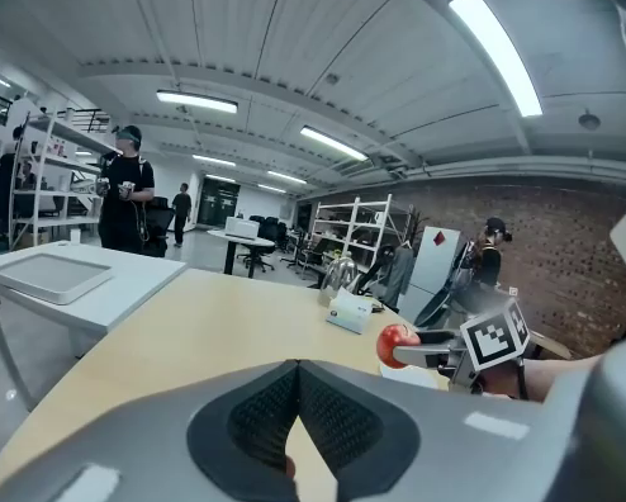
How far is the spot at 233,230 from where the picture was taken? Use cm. 243.6cm
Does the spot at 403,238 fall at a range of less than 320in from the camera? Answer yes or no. yes
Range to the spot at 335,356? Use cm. 43.5cm
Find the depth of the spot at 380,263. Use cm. 156.8cm
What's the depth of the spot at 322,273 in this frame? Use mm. 1622mm
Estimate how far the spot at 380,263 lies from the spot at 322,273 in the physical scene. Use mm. 497mm
